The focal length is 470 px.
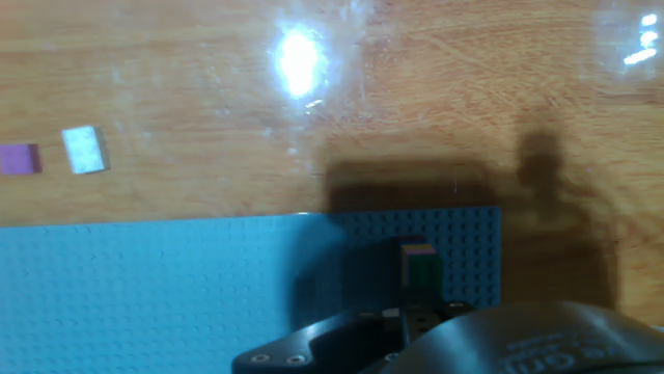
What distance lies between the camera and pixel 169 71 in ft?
0.86

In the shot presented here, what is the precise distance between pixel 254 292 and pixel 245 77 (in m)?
0.13

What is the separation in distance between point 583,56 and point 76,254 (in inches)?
12.41

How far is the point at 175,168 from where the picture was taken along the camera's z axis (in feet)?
0.89

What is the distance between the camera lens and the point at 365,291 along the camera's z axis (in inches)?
11.18

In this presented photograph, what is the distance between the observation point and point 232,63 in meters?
0.26

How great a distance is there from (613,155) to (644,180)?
2.6 centimetres

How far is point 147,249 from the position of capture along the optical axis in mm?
275

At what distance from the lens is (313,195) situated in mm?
278

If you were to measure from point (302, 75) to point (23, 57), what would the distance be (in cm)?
15.3

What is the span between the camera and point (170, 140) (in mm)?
269

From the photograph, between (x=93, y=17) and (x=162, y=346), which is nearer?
(x=93, y=17)

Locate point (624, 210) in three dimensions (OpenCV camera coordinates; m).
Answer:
(0.174, 0.013, 0.288)

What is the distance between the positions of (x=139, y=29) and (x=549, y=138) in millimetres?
242

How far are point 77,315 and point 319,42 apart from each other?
215mm

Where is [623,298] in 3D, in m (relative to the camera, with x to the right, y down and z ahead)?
(0.179, 0.069, 0.296)

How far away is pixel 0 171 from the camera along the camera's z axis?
0.27 m

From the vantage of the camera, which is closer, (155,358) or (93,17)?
(93,17)

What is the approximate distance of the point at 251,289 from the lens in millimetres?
281

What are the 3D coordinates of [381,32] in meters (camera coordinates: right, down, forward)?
(0.024, -0.088, 0.264)
